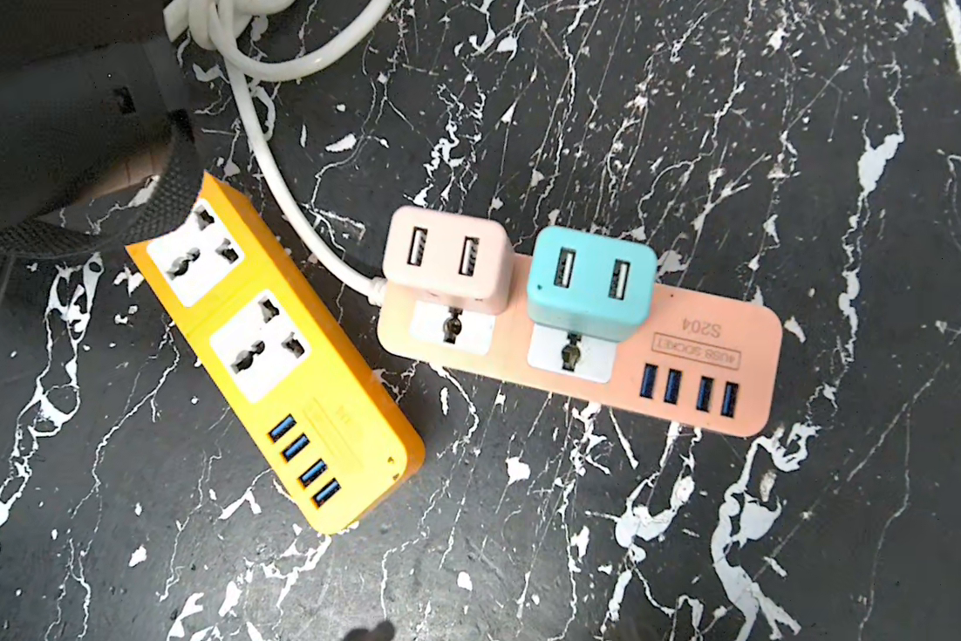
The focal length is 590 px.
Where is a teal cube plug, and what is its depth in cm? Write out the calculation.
Location: (591, 277)
Edge pixels: (529, 272), (651, 297)
Apparent span = √((651 − 529)² + (297 − 272)²) = 125 px
True span ≈ 4.0 cm
Depth = focal length × true span / apparent span = 590 × 4.0 / 125 = 18.9 cm
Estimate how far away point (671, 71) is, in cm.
27.6
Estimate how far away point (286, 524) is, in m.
0.269
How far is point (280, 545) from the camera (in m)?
0.268
